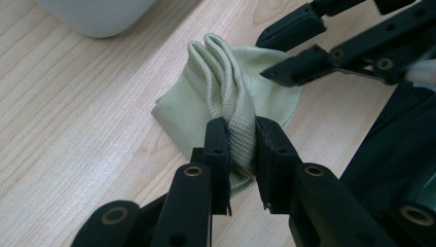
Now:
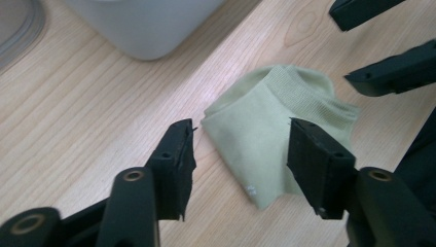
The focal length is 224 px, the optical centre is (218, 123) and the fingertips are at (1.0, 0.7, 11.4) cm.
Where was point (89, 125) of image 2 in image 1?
[36, 112]
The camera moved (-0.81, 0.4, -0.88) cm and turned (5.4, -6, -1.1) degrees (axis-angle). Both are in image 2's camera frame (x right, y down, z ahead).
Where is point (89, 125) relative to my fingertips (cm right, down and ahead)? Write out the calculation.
Match in image 1: (36, 112)
Lens distortion: small
With the camera's turn undone = (36, 112) rotated by (-5.4, 6, 1.1) degrees = (72, 130)
Disparity in x = 72 − 89 = -17 px
Pixels from centre = 72 − 218 = -146 px
Depth = (focal length × move right − pixels from centre × move ahead) / disparity = (224 × (-0.81) − (-146) × (-0.88)) / (-17) = (-181.44 − 128.48) / (-17) = -309.92 / (-17) = 18.2 cm
Right of the camera = (x − centre x) × depth / focal length = (89 − 218) × 18.2 / 224 = -10.5 cm
Down from the camera = (y − centre y) × depth / focal length = (125 − 123) × 18.2 / 224 = 0.2 cm
Offset = (right, down, depth) − fingertips = (-10.5, 0.2, 18.2) − (1.0, 0.7, 11.4) = (-11.5, -0.5, 6.8) cm
Between the fingers? no
